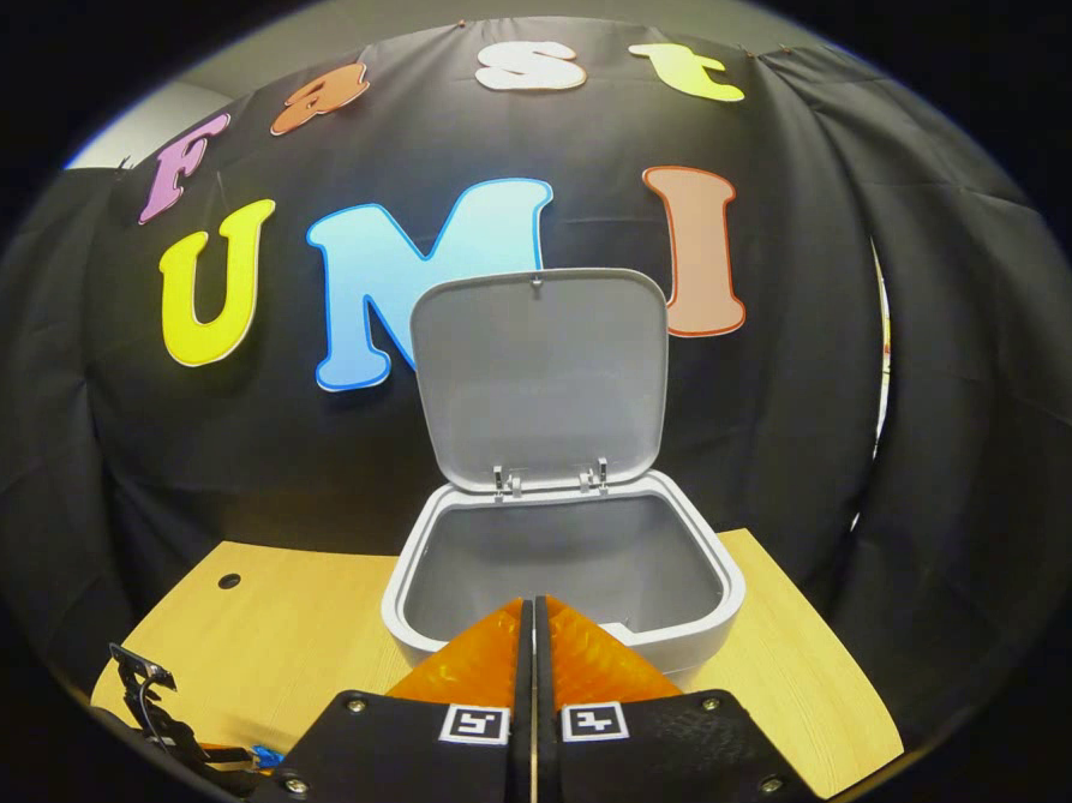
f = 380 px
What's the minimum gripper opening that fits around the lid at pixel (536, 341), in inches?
7.7 in
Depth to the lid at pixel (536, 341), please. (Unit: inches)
10.9 in
